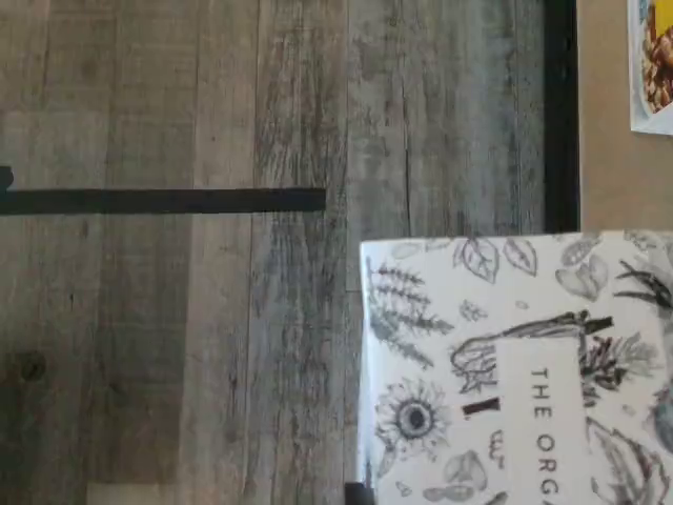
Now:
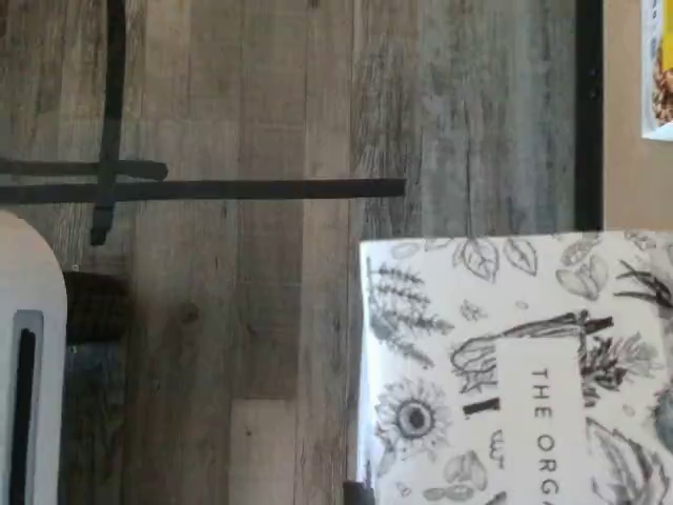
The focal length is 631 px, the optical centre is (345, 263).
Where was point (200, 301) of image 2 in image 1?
[49, 350]
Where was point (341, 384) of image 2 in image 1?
[236, 461]
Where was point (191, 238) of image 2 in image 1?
[41, 265]
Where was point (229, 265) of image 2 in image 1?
[90, 301]
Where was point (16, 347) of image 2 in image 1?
out of view
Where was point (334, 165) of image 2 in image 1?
[234, 170]
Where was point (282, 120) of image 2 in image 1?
[165, 112]
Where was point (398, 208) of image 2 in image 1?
[315, 226]
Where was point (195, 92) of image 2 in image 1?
[53, 76]
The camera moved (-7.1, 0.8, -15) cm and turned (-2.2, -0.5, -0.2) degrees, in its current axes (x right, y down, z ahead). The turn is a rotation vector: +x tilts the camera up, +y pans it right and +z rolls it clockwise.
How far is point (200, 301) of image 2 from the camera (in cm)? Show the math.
Same point in image 1: (49, 350)
Lens distortion: small
Without the rotation = (49, 350) rotated by (2.2, 0.5, 0.2) degrees = (57, 324)
Parallax in x = 57 - 200 = -143 px
Pixels from centre = 57 - 345 = -288 px
Depth = (focal length × move right - pixels from centre × move ahead) / parallax = (631 × (-7.1) - (-288) × (-15)) / (-143) = (-4480.1 - 4320) / (-143) = -8800.1 / (-143) = 61.5 cm
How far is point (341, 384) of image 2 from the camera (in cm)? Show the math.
Same point in image 1: (236, 461)
Lens distortion: small
Without the rotation = (236, 461) rotated by (2.2, 0.5, 0.2) degrees = (242, 434)
Parallax in x = 242 - 341 = -99 px
Pixels from centre = 242 - 345 = -103 px
Depth = (focal length × move right - pixels from centre × move ahead) / parallax = (631 × (-7.1) - (-103) × (-15)) / (-99) = (-4480.1 - 1545) / (-99) = -6025.1 / (-99) = 60.9 cm
